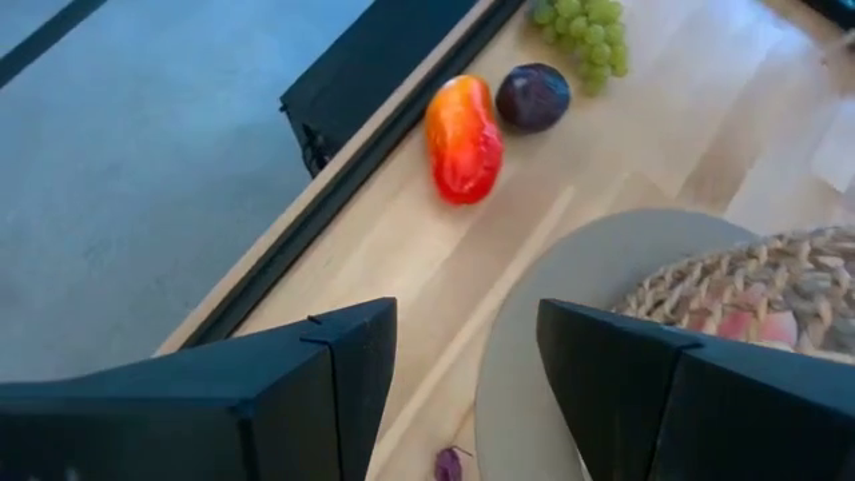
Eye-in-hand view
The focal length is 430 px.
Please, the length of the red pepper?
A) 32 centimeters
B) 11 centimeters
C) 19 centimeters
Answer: B)
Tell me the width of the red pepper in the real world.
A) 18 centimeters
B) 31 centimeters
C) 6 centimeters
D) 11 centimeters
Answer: C)
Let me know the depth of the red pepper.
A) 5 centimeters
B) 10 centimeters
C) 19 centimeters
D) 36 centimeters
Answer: D)
